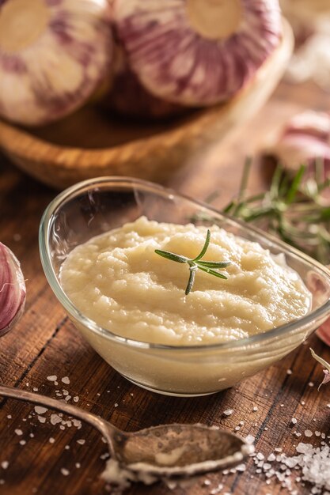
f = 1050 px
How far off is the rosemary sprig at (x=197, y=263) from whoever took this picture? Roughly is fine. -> ~33 cm
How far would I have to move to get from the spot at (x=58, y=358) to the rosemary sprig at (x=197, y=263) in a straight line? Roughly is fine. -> ~6 cm
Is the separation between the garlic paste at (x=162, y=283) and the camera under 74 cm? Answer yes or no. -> yes
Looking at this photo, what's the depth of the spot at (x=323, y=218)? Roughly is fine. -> ~42 cm
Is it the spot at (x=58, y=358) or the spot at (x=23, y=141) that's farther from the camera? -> the spot at (x=23, y=141)
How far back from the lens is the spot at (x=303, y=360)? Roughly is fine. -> ~36 cm
